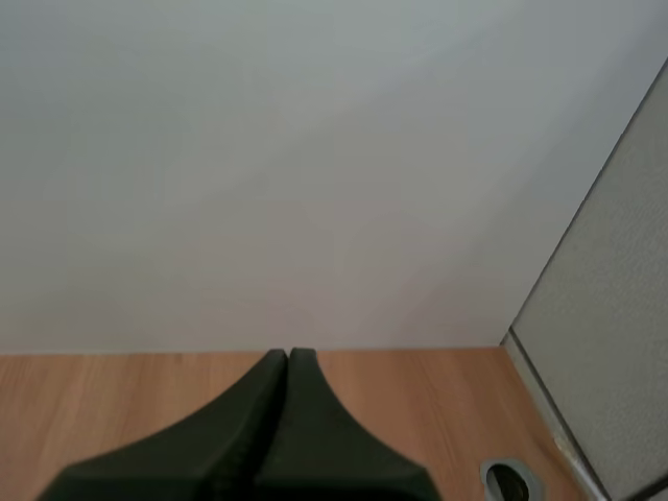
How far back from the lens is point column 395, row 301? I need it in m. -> 0.601 meters.
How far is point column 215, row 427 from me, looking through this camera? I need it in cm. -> 6.6 centimeters.
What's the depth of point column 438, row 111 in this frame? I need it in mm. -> 413 millimeters.
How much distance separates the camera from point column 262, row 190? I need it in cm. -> 45.1 centimeters.
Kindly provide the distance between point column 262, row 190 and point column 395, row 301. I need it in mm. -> 266 millimeters.
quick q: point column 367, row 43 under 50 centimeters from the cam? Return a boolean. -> True
